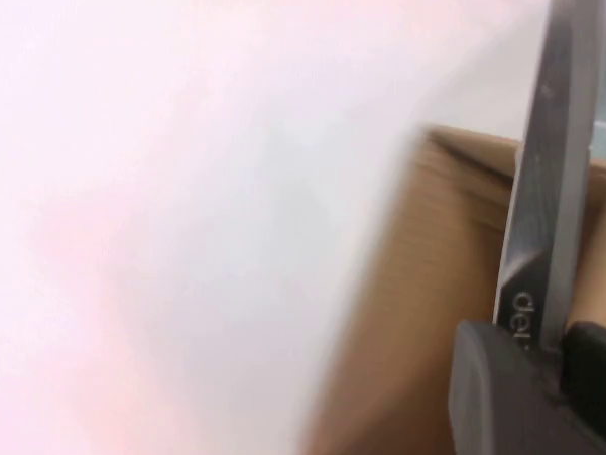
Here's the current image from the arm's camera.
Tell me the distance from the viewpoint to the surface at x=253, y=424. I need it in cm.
about 34 centimeters
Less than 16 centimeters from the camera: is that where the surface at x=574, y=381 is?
yes
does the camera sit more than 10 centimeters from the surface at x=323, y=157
yes
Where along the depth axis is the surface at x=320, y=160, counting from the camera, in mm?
about 328 millimeters
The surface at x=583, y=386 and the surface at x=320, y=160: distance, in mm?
about 250 millimeters
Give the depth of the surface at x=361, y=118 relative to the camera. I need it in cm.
about 32 centimeters
